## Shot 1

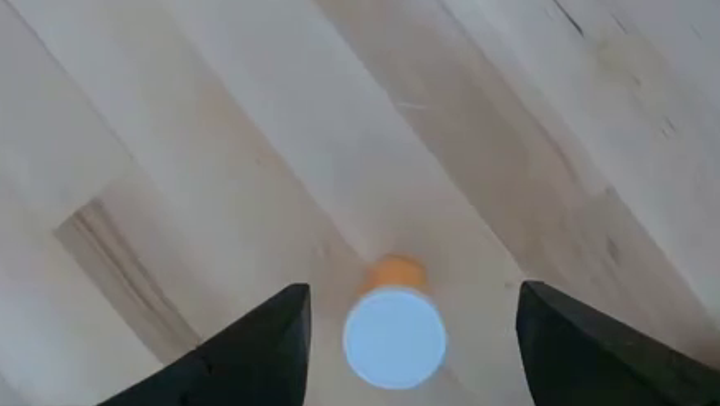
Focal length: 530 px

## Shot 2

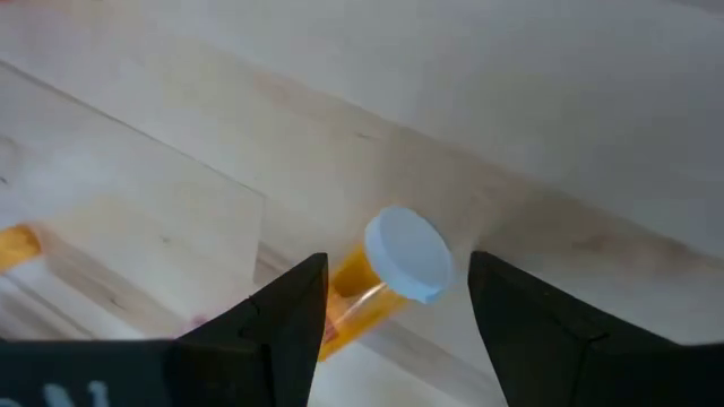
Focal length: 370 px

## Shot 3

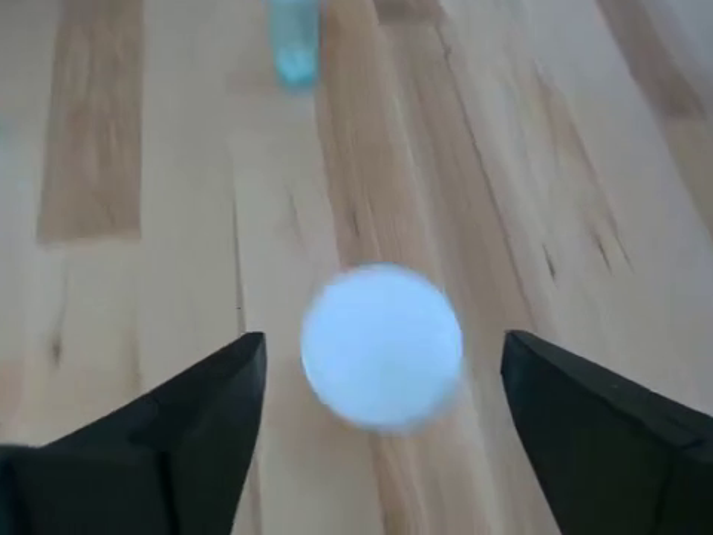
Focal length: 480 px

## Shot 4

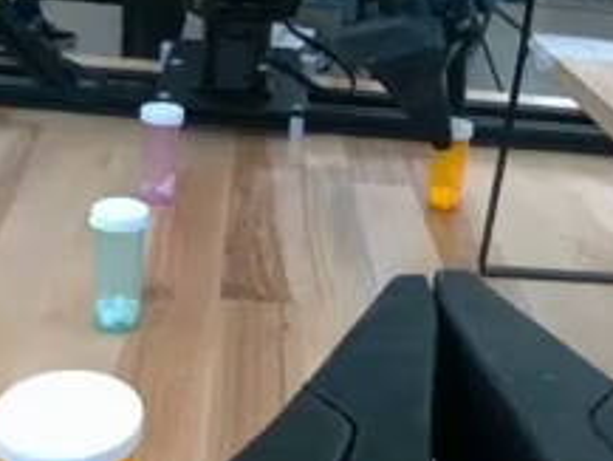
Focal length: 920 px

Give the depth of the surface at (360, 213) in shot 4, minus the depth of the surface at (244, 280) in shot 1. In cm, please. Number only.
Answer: 42
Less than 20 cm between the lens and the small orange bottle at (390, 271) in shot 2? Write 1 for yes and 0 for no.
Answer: 1
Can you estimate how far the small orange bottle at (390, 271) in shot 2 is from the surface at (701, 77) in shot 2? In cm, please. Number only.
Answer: 8
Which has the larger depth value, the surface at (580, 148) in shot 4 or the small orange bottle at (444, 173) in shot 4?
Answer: surface at (580, 148) in shot 4
